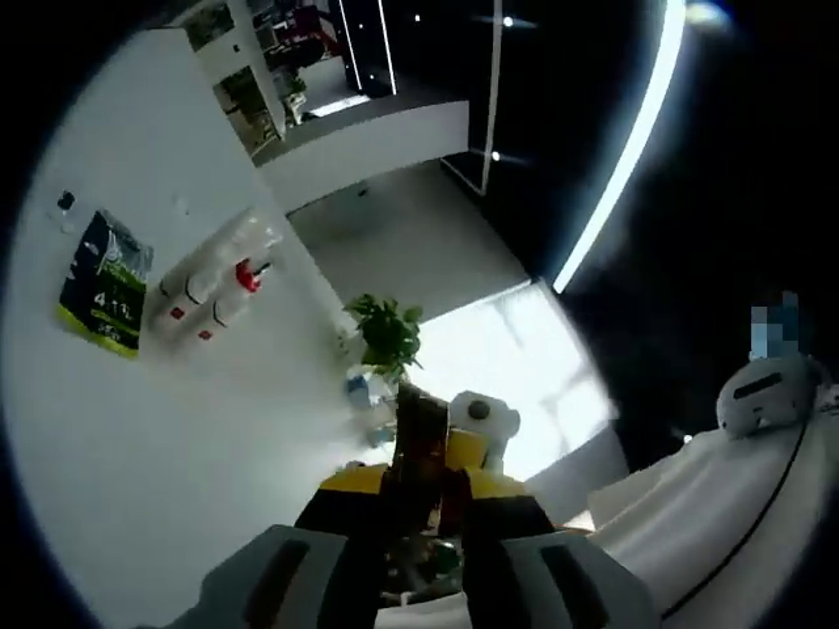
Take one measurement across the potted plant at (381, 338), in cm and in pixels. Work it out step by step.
Actual size ≈ 31.4 cm
Endpoints: (380, 375), (383, 299)
Apparent size = sqrt((383 - 380)^2 + (375 - 299)^2) = 76 px
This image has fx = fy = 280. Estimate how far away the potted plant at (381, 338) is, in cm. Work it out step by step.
Distance from the camera = focal length * actual size / apparent size = 280 * 31.4 / 76 = 115.7 cm
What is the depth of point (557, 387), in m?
2.49
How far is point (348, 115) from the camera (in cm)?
193.7
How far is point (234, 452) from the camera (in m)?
0.27
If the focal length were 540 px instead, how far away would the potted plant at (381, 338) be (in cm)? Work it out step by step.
Distance from the camera = focal length * actual size / apparent size = 540 * 31.4 / 76 = 223.1 cm
